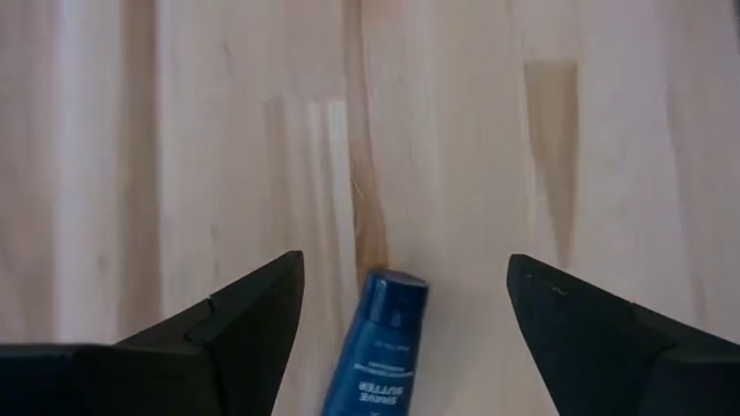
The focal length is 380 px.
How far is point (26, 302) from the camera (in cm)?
16.2
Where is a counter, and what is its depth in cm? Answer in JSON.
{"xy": [464, 138], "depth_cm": 19.1}
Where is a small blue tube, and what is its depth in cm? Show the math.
Position in the image: (379, 344)
Edges: (344, 340), (418, 354)
Apparent size = √((418 - 344)² + (354 - 340)²) = 75 px
Physical size ≈ 3.2 cm
Distance = focal length × physical size / apparent size = 380 × 3.2 / 75 = 16.2 cm
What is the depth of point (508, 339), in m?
0.19
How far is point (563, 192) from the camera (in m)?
0.20
